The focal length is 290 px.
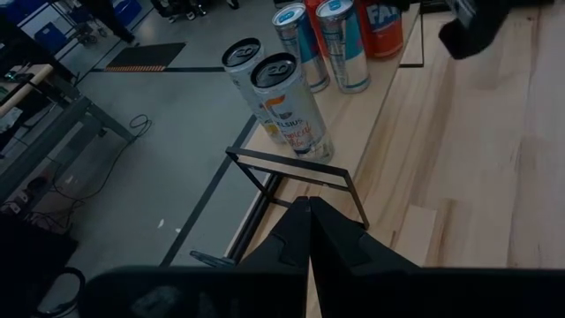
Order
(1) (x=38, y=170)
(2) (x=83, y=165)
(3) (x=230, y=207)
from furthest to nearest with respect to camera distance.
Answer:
(2) (x=83, y=165) → (1) (x=38, y=170) → (3) (x=230, y=207)

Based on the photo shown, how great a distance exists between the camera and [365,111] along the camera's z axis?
42.7 centimetres

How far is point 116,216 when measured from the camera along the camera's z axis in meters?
2.04

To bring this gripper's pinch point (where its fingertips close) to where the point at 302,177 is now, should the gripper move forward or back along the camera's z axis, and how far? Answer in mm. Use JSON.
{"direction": "forward", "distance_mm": 277}

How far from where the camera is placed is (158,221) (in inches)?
73.06

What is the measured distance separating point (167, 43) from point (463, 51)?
3969 mm

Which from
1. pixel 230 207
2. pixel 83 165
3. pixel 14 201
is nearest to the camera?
pixel 230 207

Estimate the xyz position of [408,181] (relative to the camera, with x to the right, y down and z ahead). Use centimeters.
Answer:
(21.5, 3.5, 49.4)

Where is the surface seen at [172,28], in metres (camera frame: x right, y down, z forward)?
(-1.486, -1.764, 3.768)

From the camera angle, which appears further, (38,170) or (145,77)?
(145,77)

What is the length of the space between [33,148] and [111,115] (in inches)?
44.73

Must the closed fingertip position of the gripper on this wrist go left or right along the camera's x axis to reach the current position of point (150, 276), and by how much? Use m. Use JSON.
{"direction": "left", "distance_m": 0.027}

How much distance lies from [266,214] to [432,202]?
298mm

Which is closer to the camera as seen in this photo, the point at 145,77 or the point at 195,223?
the point at 195,223

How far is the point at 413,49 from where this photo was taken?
670mm

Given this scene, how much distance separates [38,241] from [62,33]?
3952 mm

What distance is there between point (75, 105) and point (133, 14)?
305.3 cm

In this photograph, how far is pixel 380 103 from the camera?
42.5cm

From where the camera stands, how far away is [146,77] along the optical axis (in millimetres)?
3204

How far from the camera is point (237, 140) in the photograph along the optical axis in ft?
6.61

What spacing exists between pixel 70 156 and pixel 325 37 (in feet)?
9.04

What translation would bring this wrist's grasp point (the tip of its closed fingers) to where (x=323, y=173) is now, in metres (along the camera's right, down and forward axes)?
(0.040, -0.004, 0.257)

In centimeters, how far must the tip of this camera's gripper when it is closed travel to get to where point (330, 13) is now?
33.3

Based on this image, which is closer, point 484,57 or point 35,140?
point 484,57

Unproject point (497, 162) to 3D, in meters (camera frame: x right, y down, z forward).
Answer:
(0.343, 0.002, 0.455)

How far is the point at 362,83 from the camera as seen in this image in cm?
44.3

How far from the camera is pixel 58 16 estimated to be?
428.6cm
